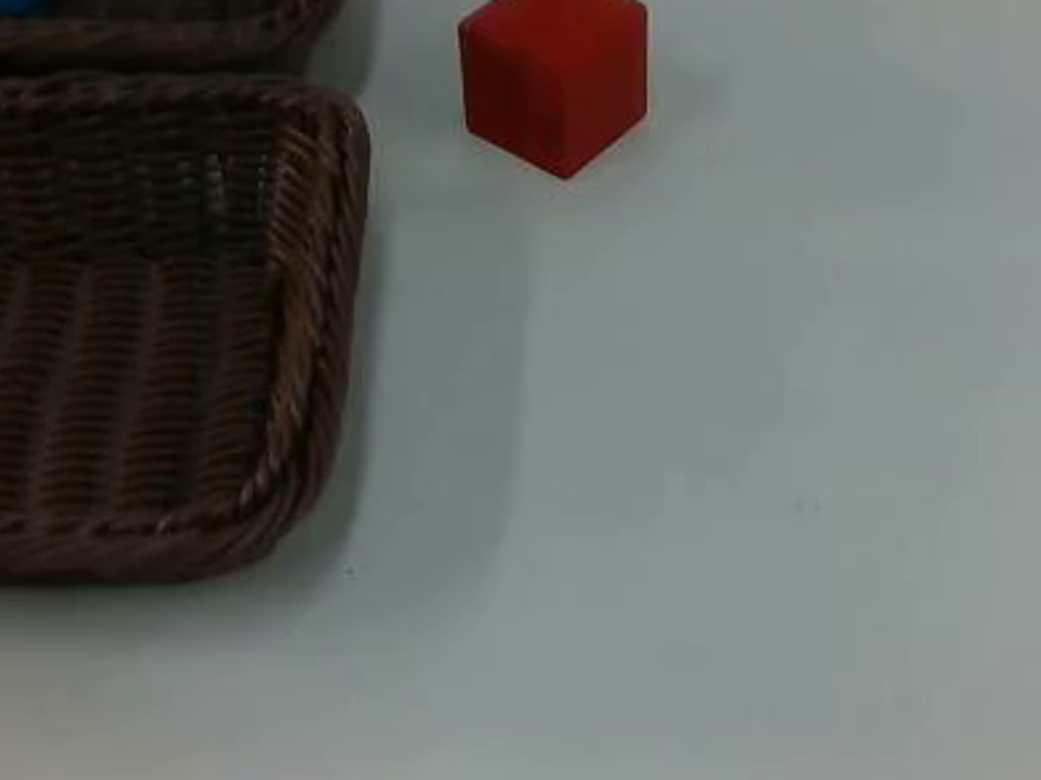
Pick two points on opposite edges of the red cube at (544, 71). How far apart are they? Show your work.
Physical span: about 6.6 cm
Opposite edges: (464, 71), (645, 71)
Span in pixels = 645 - 464 = 181 px
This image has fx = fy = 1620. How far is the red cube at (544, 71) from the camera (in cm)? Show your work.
Depth = focal length * physical span / span in pixels = 1620 * 6.6 / 181 = 59.1 cm
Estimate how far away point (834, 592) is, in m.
0.47
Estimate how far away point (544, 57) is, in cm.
56.1
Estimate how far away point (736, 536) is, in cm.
48.6
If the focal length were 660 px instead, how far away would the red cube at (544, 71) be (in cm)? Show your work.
Depth = focal length * physical span / span in pixels = 660 * 6.6 / 181 = 24.1 cm
